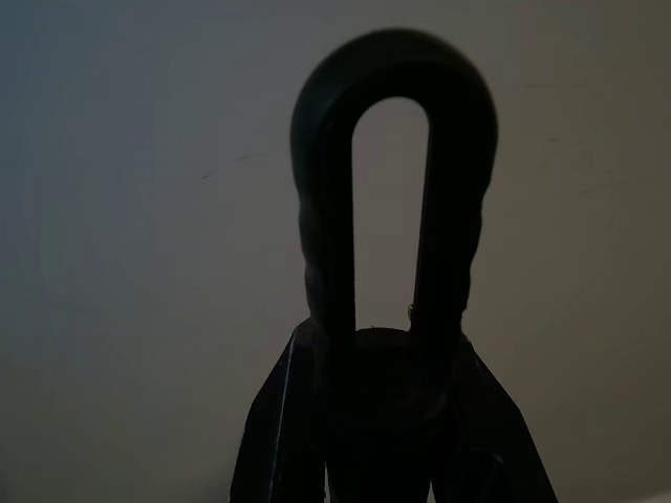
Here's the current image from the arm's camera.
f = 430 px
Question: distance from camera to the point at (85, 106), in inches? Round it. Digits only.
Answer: 10

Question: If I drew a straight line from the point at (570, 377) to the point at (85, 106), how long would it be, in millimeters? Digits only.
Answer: 453

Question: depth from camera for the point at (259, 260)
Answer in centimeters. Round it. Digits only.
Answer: 31

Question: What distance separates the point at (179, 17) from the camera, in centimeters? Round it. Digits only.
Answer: 23

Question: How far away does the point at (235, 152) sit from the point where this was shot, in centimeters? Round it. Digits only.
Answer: 27

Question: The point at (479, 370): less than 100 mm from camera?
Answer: yes

